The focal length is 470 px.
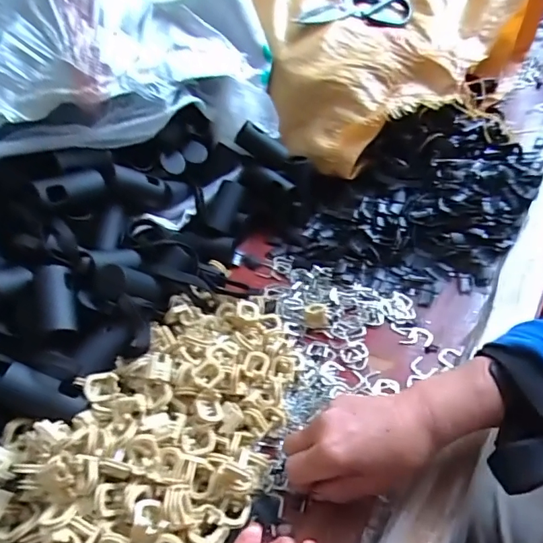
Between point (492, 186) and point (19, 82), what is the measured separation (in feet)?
1.694

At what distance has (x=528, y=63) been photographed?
0.797 m

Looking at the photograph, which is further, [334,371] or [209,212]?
[209,212]

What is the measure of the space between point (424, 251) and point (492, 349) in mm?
195

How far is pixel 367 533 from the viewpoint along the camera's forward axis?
0.332m

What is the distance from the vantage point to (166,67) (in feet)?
1.564

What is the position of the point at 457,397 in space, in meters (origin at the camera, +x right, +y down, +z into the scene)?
(0.124, 0.084, 0.311)

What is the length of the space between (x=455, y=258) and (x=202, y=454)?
1.080 feet

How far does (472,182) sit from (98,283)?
433mm

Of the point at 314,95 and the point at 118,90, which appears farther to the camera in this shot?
the point at 314,95

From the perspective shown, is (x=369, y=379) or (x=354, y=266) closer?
(x=369, y=379)

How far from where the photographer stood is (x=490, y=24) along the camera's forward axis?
2.233 feet

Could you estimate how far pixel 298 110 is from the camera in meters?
0.619

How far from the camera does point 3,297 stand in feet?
1.220

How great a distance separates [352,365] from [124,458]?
0.212m

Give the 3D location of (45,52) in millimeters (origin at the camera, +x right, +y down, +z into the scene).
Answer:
(-211, -204, 439)

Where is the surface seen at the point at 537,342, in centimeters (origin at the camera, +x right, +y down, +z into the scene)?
(17.6, 4.7, 30.8)

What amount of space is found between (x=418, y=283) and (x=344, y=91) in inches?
10.45

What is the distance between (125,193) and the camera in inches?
18.95

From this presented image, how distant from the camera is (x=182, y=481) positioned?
333 millimetres

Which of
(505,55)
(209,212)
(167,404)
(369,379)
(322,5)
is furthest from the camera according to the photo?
(505,55)

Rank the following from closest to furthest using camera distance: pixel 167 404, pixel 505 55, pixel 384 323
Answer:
pixel 167 404, pixel 384 323, pixel 505 55

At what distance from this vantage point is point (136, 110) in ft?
1.507
